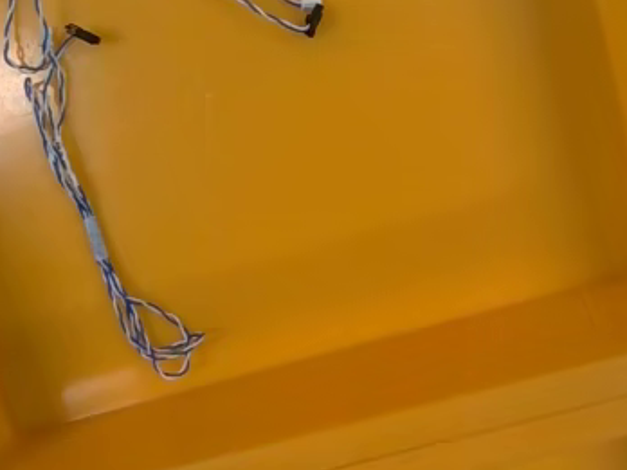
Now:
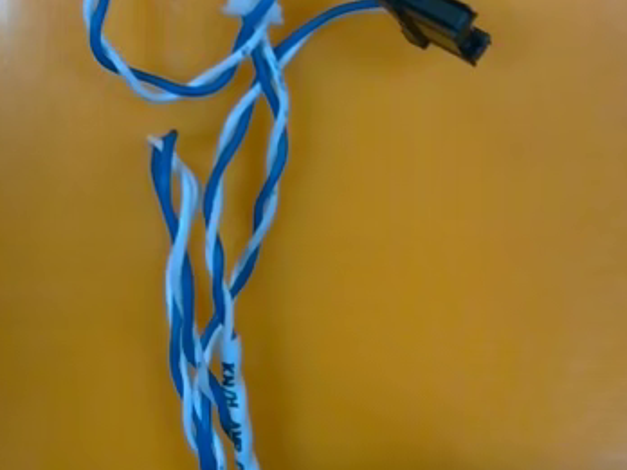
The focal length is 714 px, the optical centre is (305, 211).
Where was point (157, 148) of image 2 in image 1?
[29, 87]
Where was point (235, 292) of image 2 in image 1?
[59, 125]
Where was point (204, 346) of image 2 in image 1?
[51, 141]
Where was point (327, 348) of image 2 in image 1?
[89, 139]
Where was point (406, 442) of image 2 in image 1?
[120, 165]
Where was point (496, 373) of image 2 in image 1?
[140, 138]
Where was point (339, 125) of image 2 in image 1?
[77, 71]
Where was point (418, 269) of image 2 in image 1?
[109, 109]
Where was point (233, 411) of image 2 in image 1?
[62, 159]
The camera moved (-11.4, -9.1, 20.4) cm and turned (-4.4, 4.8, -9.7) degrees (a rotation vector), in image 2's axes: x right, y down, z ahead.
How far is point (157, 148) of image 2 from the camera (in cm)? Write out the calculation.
In image 1: (29, 87)
Lens distortion: small
With the camera's turn undone = (29, 87) rotated by (4.4, -4.8, 9.7) degrees = (-17, -29)
Parallax in y = -29 - 148 = -177 px
Pixels from centre = -29 - 211 = -240 px
Depth = (focal length * move down - pixels from centre * move ahead) / parallax = (714 * (-9.1) - (-240) * 20.4) / (-177) = (-6497.4 - (-4896)) / (-177) = -1601.4 / (-177) = 9.0 cm
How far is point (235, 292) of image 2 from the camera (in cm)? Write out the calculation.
In image 1: (59, 125)
Lens distortion: small
With the camera's turn undone = (59, 125) rotated by (4.4, -4.8, 9.7) degrees = (10, 18)
Parallax in y = 18 - 292 = -274 px
Pixels from centre = 18 - 211 = -193 px
Depth = (focal length * move down - pixels from centre * move ahead) / parallax = (714 * (-9.1) - (-193) * 20.4) / (-274) = (-6497.4 - (-3937.2)) / (-274) = -2560.2 / (-274) = 9.3 cm
